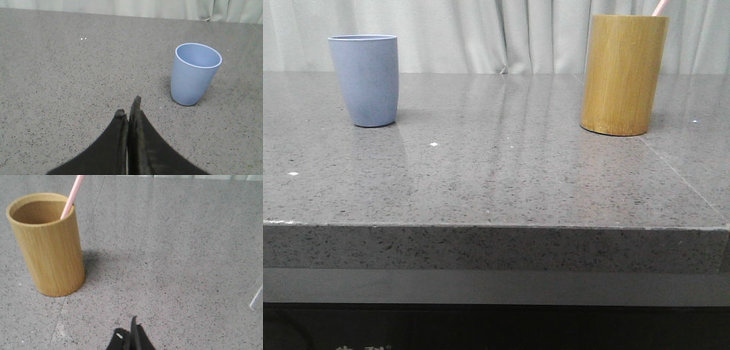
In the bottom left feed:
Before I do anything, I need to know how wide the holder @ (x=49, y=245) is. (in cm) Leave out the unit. 7.9
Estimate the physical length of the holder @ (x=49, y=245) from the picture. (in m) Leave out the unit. 0.150
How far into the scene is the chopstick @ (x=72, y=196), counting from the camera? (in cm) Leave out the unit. 29.0
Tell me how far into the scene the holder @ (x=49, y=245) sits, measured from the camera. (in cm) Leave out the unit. 28.8
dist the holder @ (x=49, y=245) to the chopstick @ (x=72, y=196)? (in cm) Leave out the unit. 6.8
